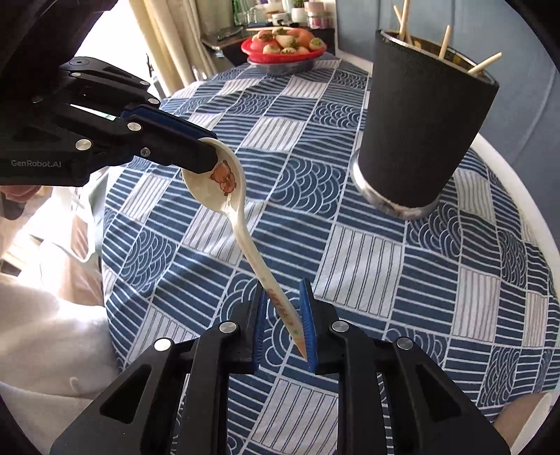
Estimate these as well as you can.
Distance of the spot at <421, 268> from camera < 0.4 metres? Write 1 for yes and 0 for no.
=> 1
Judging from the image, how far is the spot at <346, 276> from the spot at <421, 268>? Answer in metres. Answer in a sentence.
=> A straight line from the spot at <346, 276> to the spot at <421, 268> would be 0.077 metres long.
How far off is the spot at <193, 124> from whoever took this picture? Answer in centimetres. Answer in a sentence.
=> From the lens, the spot at <193, 124> is about 10.1 centimetres away.
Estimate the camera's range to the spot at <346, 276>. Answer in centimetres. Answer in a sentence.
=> In this image, the depth of the spot at <346, 276> is roughly 18.0 centimetres.
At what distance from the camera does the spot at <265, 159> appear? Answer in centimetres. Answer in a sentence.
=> Seen from the camera, the spot at <265, 159> lies at a depth of 25.5 centimetres.
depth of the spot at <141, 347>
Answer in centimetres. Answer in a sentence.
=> Relative to the camera, the spot at <141, 347> sits at a depth of 17.0 centimetres.
